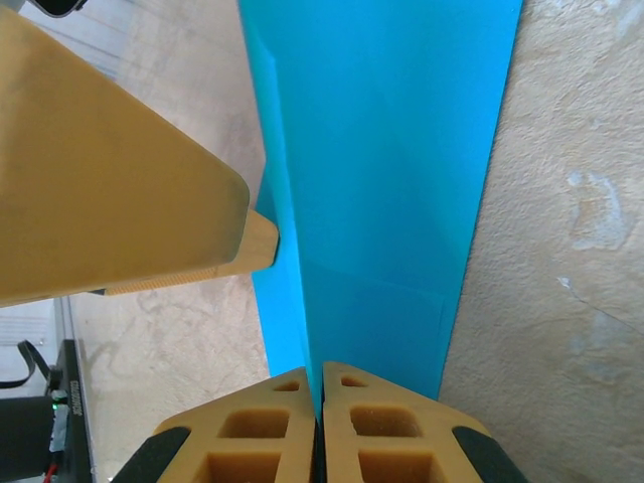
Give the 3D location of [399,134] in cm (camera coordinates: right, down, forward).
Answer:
(2.1, -2.7, 10.2)

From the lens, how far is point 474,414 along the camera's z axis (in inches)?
3.06

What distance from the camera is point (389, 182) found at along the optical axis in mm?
102

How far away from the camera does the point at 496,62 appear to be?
0.09 meters

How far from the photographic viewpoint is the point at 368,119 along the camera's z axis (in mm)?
108

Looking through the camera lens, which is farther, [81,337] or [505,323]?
[81,337]

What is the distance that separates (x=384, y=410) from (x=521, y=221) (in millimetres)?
44

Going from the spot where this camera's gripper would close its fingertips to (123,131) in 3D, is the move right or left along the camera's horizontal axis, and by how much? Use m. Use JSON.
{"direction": "left", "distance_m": 0.027}

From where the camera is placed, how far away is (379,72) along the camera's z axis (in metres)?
0.11

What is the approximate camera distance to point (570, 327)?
0.07 meters

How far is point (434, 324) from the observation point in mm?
87

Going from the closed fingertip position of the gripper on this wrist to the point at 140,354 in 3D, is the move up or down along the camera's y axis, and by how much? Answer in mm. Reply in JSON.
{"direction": "down", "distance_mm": 37}

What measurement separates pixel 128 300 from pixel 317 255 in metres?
0.22

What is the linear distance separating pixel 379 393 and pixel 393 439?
1.4 centimetres

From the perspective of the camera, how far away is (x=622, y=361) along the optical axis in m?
0.06

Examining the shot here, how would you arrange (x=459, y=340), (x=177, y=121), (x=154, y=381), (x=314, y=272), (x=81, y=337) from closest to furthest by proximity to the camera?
(x=459, y=340)
(x=314, y=272)
(x=154, y=381)
(x=177, y=121)
(x=81, y=337)

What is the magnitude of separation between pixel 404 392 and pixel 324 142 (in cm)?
7.0

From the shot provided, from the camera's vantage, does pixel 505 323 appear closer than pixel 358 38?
Yes

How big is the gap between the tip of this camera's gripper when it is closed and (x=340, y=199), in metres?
0.05

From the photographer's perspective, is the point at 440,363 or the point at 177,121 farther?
the point at 177,121

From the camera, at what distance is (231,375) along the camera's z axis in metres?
0.15

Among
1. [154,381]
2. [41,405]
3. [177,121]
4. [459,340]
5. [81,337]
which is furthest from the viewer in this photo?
[81,337]

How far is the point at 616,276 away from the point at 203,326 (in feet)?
0.51

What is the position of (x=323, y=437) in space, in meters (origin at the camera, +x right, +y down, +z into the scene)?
(0.001, 0.033, 0.066)

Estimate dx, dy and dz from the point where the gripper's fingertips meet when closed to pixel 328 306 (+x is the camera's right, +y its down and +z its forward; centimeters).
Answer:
(0.2, -1.6, 1.1)

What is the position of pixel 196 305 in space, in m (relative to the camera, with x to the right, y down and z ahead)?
(-0.058, 0.031, 0.188)

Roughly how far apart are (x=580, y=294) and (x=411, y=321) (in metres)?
0.04
